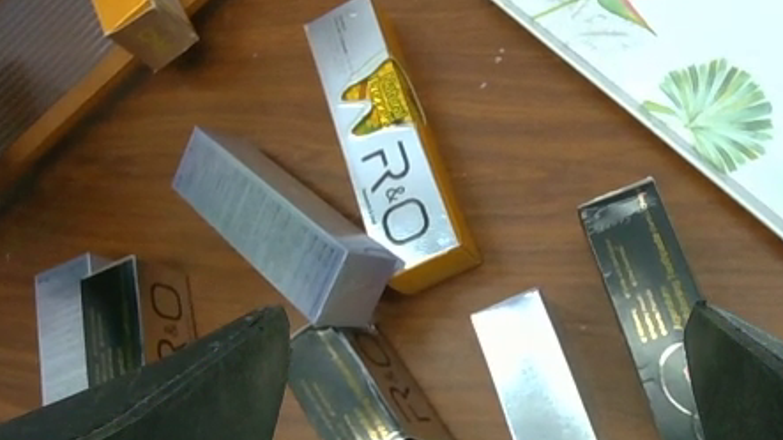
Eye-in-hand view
1. For avoiding the gold toothpaste carton near (400,177), which lateral direction is correct for the gripper?
right
2. would the gripper's fingertips end up beyond the gold toothpaste carton near (400,177) after going 20 inches forward? (yes/no)
yes
